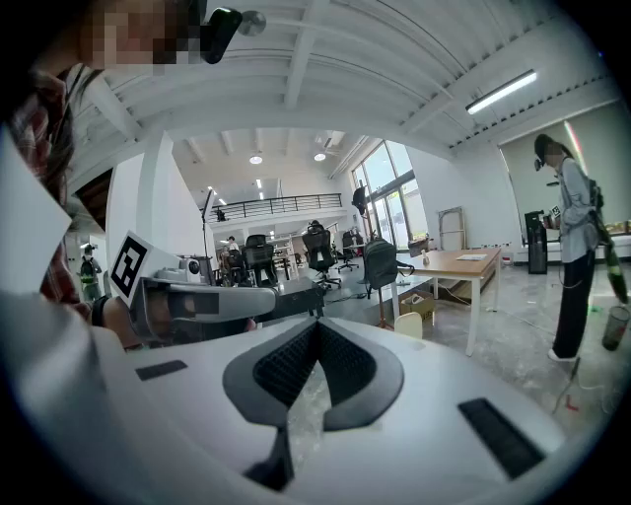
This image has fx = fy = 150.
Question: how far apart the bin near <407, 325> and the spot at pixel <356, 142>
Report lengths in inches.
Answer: Around 253.3 inches

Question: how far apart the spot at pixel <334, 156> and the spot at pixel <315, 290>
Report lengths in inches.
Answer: Around 299.8 inches

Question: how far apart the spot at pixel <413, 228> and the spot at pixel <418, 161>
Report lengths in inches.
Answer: Around 86.5 inches

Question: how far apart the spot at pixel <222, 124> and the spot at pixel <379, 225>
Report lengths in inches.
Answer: Around 243.5 inches

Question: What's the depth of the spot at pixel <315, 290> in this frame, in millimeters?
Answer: Around 999 millimeters

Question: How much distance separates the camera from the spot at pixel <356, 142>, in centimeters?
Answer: Around 511.9 centimeters

